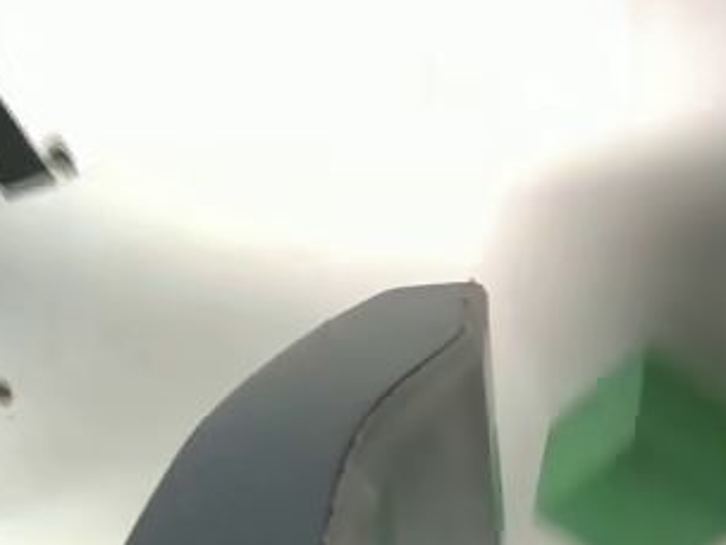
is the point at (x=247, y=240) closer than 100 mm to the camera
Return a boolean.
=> false
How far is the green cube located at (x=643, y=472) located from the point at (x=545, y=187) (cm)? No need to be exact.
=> 8 cm
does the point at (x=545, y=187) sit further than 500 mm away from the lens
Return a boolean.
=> false
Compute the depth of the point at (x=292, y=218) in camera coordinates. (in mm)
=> 261 mm
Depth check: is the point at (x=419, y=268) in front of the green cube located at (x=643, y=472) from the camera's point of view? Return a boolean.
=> false
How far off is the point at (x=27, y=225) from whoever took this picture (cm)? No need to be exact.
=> 29 cm
